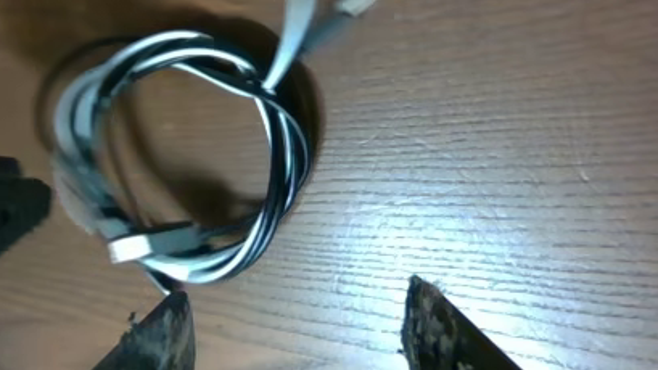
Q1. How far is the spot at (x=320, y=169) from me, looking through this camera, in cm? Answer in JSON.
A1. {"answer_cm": 24.5}

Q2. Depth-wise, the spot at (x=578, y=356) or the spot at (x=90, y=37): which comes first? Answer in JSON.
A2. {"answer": "spot at (x=578, y=356)"}

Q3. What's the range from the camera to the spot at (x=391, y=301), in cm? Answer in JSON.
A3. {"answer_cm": 25.2}

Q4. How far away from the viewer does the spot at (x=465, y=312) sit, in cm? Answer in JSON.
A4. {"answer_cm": 24.1}

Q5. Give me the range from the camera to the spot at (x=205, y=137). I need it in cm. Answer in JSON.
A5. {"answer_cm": 26.1}

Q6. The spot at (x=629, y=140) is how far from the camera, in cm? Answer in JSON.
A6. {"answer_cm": 19.9}

